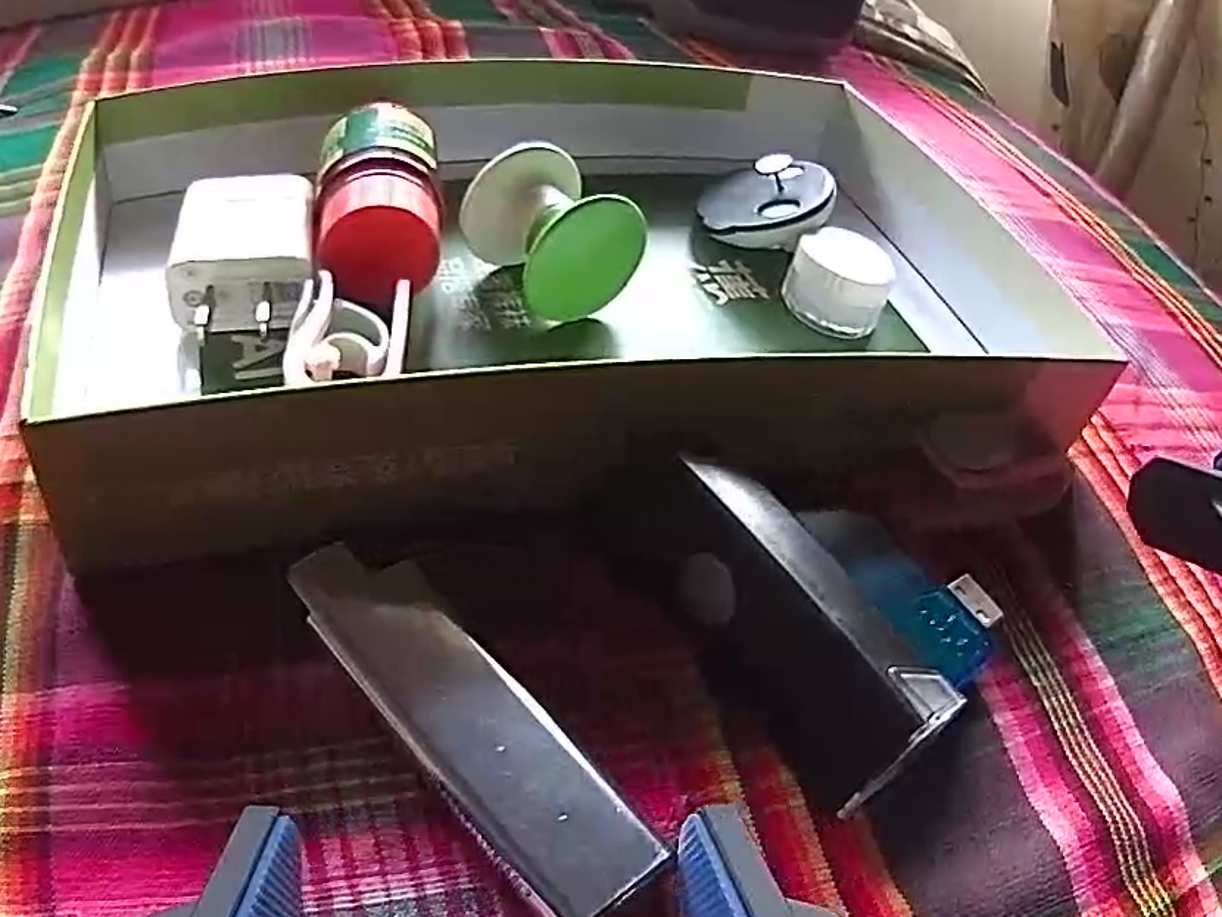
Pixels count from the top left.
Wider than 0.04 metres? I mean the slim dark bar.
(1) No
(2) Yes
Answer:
(1) No
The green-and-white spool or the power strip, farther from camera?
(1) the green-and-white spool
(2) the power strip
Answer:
(2) the power strip
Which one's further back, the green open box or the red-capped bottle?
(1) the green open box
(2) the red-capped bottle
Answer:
(2) the red-capped bottle
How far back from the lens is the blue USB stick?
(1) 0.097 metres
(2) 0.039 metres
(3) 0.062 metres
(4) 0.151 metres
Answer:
(4) 0.151 metres
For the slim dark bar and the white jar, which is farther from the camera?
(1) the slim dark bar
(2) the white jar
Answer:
(2) the white jar
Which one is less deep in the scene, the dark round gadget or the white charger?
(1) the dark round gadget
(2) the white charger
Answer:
(2) the white charger
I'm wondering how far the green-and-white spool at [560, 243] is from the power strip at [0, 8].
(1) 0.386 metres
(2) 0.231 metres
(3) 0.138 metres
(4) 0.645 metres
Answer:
(1) 0.386 metres
